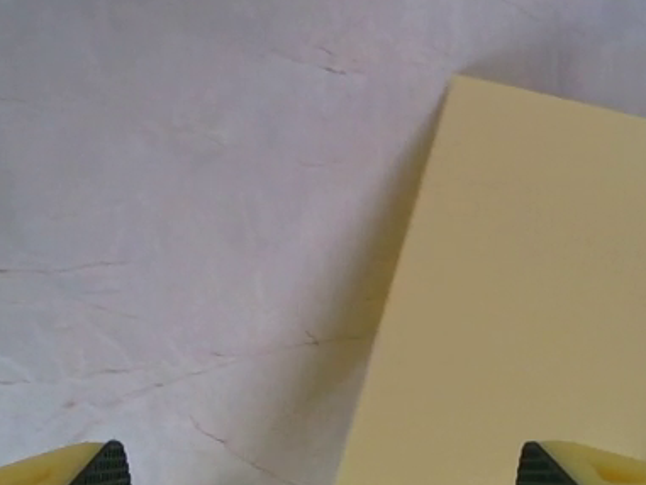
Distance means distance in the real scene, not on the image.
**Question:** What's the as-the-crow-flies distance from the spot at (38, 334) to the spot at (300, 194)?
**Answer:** Approx. 78 mm.

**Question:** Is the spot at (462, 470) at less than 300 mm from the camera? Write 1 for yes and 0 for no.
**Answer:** 1

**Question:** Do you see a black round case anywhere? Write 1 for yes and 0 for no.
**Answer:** 0

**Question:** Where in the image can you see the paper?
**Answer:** (546, 375)

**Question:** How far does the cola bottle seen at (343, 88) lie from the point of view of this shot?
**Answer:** No cola bottle visible.

